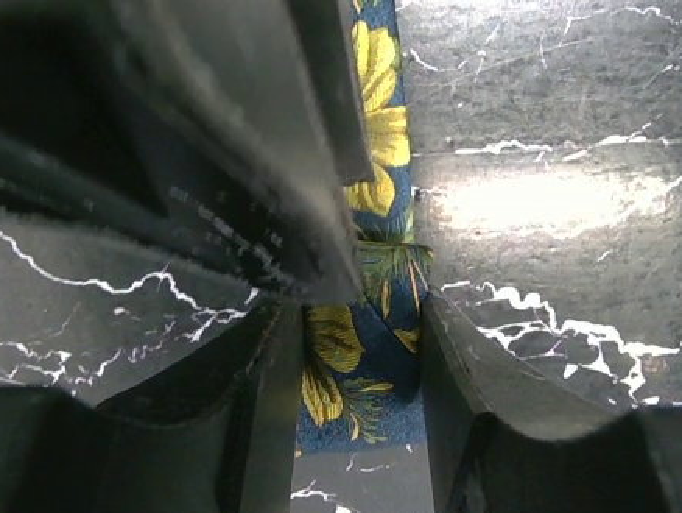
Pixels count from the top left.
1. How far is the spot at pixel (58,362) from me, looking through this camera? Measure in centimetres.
17 centimetres.
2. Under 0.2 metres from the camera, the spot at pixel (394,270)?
Yep
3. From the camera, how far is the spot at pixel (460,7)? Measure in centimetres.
It's roughly 14 centimetres from the lens.
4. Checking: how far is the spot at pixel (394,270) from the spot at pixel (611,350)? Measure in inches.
roughly 3 inches
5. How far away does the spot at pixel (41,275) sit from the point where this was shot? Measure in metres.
About 0.16 metres.
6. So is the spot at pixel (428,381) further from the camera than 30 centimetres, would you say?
Nope
